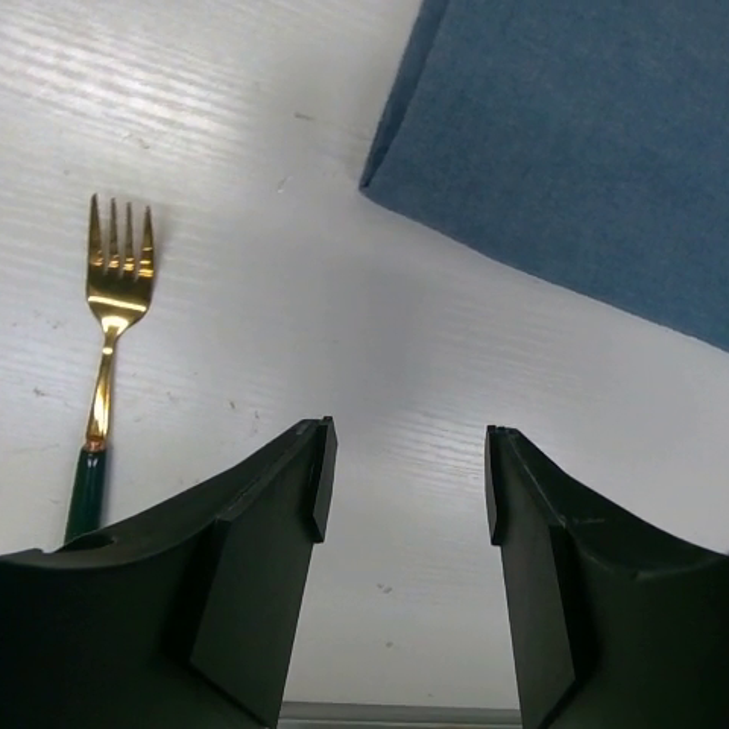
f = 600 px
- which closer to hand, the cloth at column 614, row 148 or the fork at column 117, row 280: fork
